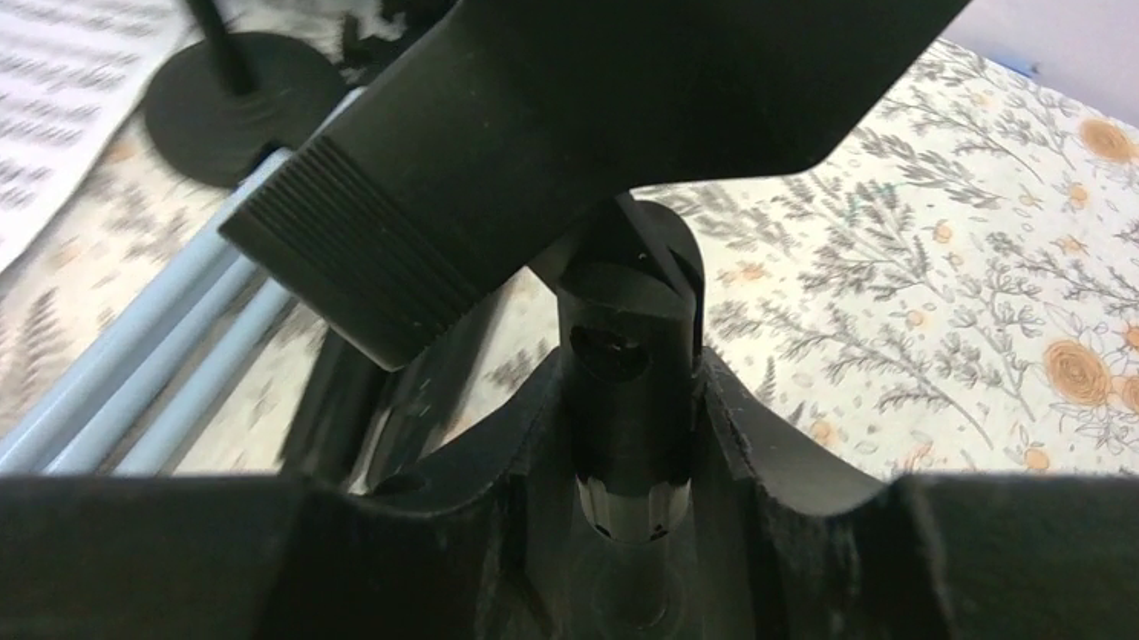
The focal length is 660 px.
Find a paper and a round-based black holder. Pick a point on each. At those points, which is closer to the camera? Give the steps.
Paper: pixel (83, 16), depth: about 39.3 cm
Round-based black holder: pixel (213, 127), depth: about 34.7 cm
Compare the depths: 34.7 < 39.3
Closer to the camera: round-based black holder
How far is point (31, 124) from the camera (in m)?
0.35
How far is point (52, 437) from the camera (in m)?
0.24
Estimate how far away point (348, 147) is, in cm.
6.9
